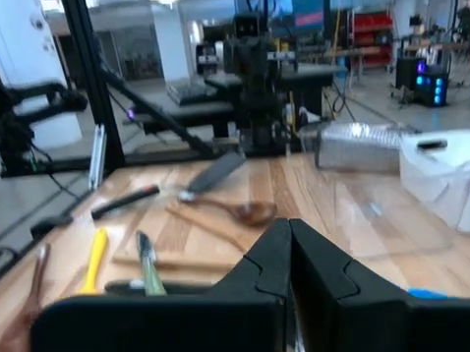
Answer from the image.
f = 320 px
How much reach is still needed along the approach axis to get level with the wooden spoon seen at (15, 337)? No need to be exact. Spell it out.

one hundred thirty-four millimetres

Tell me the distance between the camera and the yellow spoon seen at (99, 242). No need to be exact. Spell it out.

four hundred fifty-four millimetres

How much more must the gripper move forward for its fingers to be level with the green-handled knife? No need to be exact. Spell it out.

two hundred eighty-three millimetres

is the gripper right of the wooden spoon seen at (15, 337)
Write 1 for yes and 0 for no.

1

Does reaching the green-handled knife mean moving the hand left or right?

left

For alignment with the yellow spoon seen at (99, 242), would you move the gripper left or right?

left

